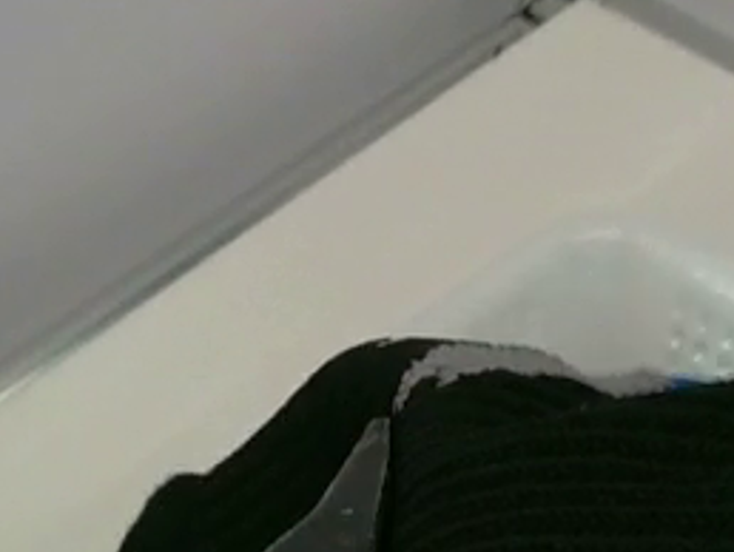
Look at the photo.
- How far does the camera sit from the basket near [644, 297]?
- 39.0 centimetres
- How far does the camera sit from the point at [206, 411]?
- 49.5 centimetres
- How far does the camera sit from the point at [140, 328]?
- 53.7 centimetres
